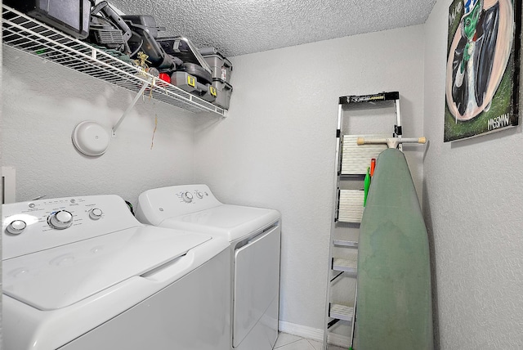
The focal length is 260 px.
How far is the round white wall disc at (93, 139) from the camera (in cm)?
139.1
